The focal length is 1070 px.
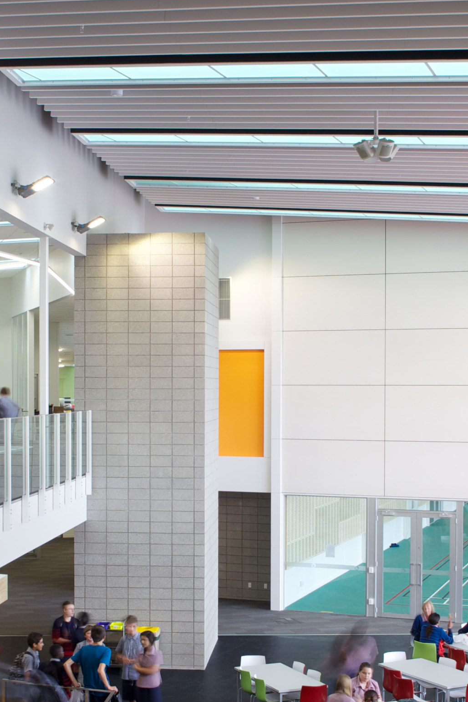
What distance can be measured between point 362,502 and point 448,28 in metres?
11.5

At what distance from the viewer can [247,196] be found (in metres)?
16.7

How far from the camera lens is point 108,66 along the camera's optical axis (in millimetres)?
10047

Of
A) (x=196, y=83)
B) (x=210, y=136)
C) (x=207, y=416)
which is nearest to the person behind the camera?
(x=196, y=83)

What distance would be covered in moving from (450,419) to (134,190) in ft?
21.0

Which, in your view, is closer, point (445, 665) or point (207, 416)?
point (445, 665)

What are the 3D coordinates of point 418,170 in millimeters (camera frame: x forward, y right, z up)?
(13754, 2286, 2229)

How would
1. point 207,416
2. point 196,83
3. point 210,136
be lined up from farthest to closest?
point 207,416
point 210,136
point 196,83

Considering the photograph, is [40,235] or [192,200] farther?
[192,200]

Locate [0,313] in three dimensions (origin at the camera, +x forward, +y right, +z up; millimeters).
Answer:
(25063, -5483, 860)

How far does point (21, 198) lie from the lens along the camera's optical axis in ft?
39.5

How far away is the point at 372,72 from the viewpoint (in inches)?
387

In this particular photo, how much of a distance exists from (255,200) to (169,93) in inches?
242

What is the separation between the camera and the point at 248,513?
19.9 m

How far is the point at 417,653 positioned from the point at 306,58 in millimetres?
7468

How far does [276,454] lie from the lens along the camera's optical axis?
61.7 feet

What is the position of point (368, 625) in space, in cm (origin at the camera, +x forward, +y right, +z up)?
(1796, 226, -465)

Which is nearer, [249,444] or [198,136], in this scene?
[198,136]

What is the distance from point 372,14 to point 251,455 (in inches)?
462

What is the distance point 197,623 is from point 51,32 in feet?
30.1

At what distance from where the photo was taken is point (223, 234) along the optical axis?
1935 centimetres

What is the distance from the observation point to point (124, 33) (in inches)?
357

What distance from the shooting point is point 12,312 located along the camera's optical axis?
81.1 ft
